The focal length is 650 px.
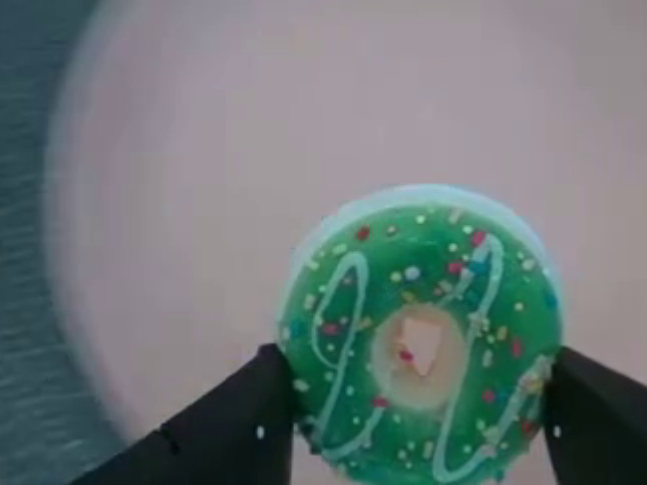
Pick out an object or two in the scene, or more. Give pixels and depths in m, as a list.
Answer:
- green-iced donut (418, 324): 0.097 m
- round pink plate (316, 78): 0.189 m

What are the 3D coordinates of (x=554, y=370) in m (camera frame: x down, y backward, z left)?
(0.019, -0.095, -0.035)

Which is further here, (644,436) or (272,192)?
(272,192)

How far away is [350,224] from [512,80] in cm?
10.3

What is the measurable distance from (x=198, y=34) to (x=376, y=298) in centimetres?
12.5

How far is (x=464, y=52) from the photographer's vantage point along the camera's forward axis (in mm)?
182

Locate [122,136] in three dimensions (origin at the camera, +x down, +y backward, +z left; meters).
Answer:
(-0.030, -0.189, 0.057)

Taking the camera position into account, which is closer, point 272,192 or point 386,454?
point 386,454

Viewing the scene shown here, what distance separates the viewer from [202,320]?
18.8 cm

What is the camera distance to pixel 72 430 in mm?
203

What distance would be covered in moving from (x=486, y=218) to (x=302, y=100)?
0.345 feet

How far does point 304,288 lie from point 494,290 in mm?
28

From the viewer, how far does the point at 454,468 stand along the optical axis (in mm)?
97

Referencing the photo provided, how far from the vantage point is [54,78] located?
0.694 feet

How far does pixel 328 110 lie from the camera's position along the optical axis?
0.188m

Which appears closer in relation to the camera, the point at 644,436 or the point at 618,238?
the point at 644,436

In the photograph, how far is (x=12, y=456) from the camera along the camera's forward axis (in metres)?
0.207

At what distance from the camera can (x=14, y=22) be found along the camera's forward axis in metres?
0.216
